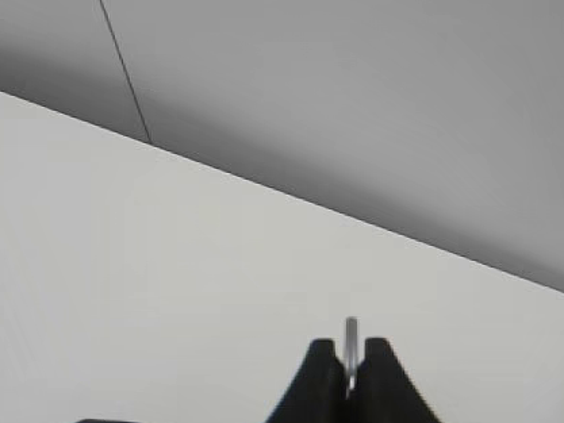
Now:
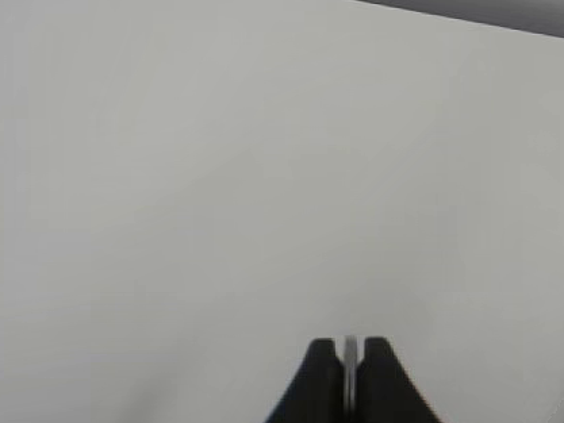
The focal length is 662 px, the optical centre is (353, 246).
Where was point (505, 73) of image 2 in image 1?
[476, 286]
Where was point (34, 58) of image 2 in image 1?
[43, 210]
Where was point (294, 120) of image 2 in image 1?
[293, 299]
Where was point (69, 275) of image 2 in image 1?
[56, 418]
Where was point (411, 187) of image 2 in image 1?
hidden
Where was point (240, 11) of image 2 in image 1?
[248, 200]
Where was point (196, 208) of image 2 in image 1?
[195, 367]
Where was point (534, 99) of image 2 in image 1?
[500, 310]
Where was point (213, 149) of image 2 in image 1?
[215, 314]
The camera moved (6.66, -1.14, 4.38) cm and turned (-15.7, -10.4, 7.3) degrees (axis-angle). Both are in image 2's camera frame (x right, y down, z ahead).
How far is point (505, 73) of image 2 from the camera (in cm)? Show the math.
Same point in image 1: (476, 286)
Lens distortion: small
Without the rotation = (476, 286) rotated by (15.7, 10.4, -7.3) degrees = (604, 74)
Disparity in x = 604 − 505 = 99 px
Pixels from centre = 604 − 353 = 251 px
Depth = (focal length × move right − pixels from centre × move ahead) / disparity = (662 × 6.66 − 251 × 4.38) / 99 = (4408.92 − 1099.38) / 99 = 3309.54 / 99 = 33.4 cm
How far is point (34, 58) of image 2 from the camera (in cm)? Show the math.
Same point in image 1: (43, 210)
Lens distortion: small
Without the rotation = (43, 210) rotated by (15.7, 10.4, -7.3) degrees = (156, 62)
Disparity in x = 156 − 34 = 122 px
Pixels from centre = 156 − 353 = -197 px
Depth = (focal length × move right − pixels from centre × move ahead) / disparity = (662 × 6.66 − (-197) × 4.38) / 122 = (4408.92 − (-862.86)) / 122 = 5271.78 / 122 = 43.2 cm
